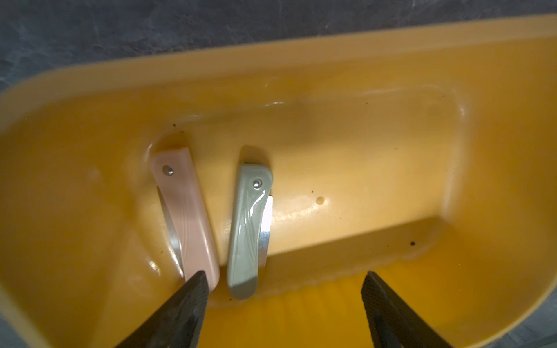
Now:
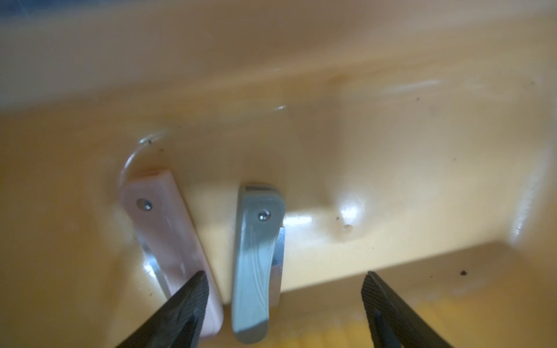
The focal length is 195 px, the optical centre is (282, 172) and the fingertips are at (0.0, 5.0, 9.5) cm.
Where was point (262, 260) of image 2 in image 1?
[254, 221]
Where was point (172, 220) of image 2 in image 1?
[186, 185]
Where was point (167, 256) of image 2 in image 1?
[180, 215]
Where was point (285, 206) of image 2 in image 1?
[273, 177]
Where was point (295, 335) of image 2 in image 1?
[279, 293]
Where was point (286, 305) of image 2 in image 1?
[271, 267]
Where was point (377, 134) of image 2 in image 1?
[339, 127]
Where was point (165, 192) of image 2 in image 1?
[183, 163]
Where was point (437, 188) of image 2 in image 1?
[385, 171]
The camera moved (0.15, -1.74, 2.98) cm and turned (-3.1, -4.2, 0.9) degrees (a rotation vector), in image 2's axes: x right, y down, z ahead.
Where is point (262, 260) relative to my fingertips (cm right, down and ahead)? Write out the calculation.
Same point in image 1: (254, 221)
Lens distortion: small
Corrected for the turn = (254, 221) rotated by (3.1, 4.2, -0.9) degrees = (269, 210)
Shift in y = 210 - 260 = -50 px
Pixels from centre = 210 - 172 = 38 px
Depth = (focal length * move down - pixels from centre * move ahead) / shift = (195 * (-1.74) - 38 * 2.98) / (-50) = (-339.3 - 113.24) / (-50) = -452.54 / (-50) = 9.1 cm
Right of the camera: about -0.9 cm
Down from the camera: about 3.8 cm
From the fingertips = (right, down, depth) - fingertips = (-0.9, 3.8, 9.1) - (0.0, 5.0, 9.5) = (-0.9, -1.2, -0.4) cm
Between the fingers? maybe
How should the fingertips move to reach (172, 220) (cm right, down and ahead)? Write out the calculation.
Same point in image 1: (186, 185)
Lens distortion: small
Corrected for the turn = (186, 185) rotated by (3.1, 4.2, -0.9) degrees = (203, 176)
Shift in y = 176 - 220 = -44 px
Pixels from centre = 176 - 172 = 4 px
Depth = (focal length * move down - pixels from centre * move ahead) / shift = (195 * (-1.74) - 4 * 2.98) / (-44) = (-339.3 - 11.92) / (-44) = -351.22 / (-44) = 8.0 cm
Right of the camera: about -4.5 cm
Down from the camera: about 1.8 cm
From the fingertips = (right, down, depth) - fingertips = (-4.5, 1.8, 8.0) - (0.0, 5.0, 9.5) = (-4.5, -3.2, -1.5) cm
Between the fingers? no
